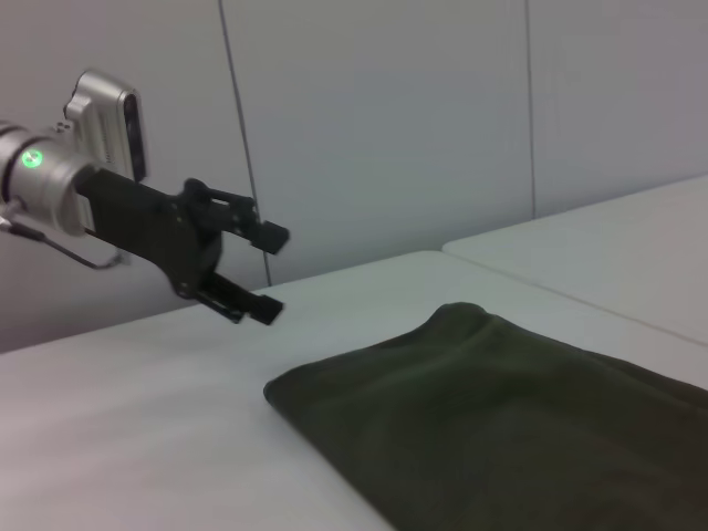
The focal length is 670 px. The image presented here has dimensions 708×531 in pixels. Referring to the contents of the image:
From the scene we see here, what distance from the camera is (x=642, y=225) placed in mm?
836

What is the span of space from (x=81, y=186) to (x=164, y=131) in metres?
0.292

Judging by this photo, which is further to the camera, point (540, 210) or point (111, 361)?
point (540, 210)

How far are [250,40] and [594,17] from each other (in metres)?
0.464

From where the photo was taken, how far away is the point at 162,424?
0.491 metres

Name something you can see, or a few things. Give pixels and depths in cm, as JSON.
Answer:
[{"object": "shirt", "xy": [498, 420], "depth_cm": 42.7}]

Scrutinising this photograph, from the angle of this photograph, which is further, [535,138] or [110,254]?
[535,138]

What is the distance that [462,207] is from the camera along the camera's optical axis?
0.898 metres

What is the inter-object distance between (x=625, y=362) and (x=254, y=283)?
0.454 metres

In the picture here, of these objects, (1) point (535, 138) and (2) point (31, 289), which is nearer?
(2) point (31, 289)

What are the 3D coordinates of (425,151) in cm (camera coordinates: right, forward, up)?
(8.2, 85.5, 14.8)

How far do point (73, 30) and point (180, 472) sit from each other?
0.478m

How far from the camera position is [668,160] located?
1.005 meters

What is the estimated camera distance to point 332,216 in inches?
32.65

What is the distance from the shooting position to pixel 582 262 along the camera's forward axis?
2.382 ft

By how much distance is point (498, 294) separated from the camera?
0.660 m

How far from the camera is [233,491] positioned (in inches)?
15.70

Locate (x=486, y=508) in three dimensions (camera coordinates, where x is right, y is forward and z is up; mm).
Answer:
(65, 349, -125)
